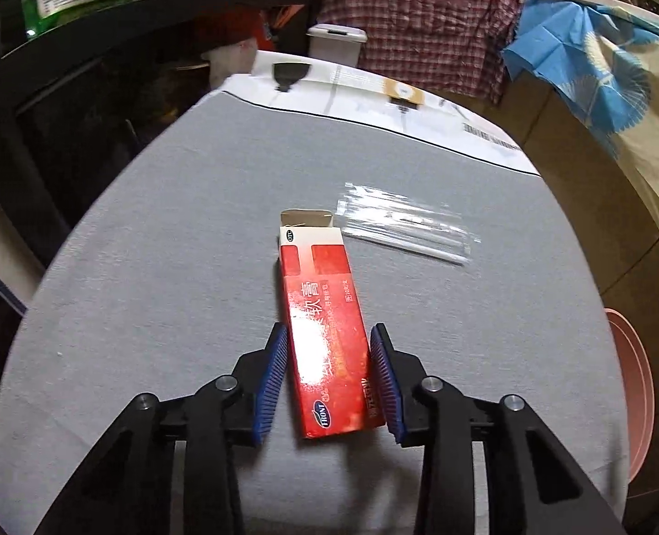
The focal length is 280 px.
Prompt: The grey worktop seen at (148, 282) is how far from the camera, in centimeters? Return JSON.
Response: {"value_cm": 14.0}

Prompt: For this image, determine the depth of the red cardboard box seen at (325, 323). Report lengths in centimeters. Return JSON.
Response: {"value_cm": 12.3}

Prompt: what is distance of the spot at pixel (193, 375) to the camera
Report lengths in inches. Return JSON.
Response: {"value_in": 4.7}

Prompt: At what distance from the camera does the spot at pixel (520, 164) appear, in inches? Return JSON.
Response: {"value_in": 12.0}

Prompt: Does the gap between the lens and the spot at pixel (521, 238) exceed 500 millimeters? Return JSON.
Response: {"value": false}

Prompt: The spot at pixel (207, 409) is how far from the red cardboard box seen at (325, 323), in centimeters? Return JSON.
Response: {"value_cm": 6.7}

